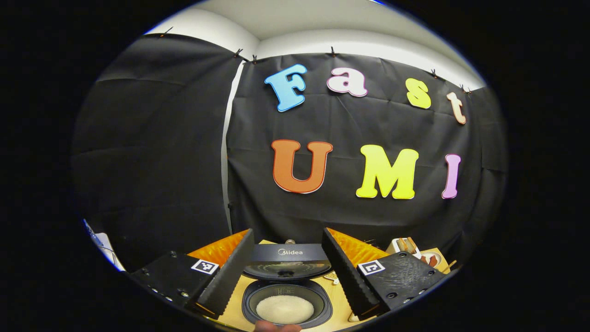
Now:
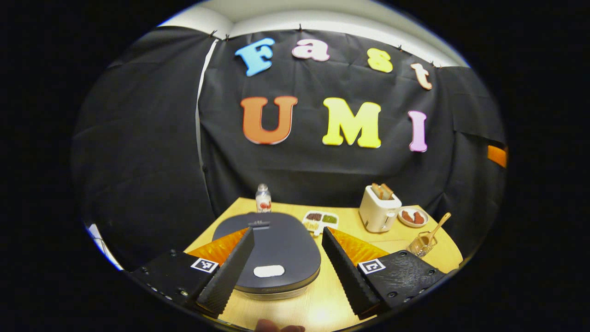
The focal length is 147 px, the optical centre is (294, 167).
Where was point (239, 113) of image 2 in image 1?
[269, 156]
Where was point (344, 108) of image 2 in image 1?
[381, 157]
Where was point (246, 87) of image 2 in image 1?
[277, 125]
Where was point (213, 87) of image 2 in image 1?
[242, 122]
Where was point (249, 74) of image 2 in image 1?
[280, 109]
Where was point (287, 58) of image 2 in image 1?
[322, 91]
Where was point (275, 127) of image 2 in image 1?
[307, 176]
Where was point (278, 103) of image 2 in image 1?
[312, 148]
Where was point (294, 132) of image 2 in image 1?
[327, 183]
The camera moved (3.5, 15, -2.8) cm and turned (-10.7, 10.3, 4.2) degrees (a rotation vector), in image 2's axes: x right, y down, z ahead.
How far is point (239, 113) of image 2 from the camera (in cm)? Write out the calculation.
Match in image 1: (269, 156)
Lens distortion: too large to triangulate
Depth by eye ≈ 74.5 cm
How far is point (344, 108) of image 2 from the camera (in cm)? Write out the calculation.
Match in image 1: (381, 157)
Lens distortion: too large to triangulate
Depth by eye ≈ 70.8 cm
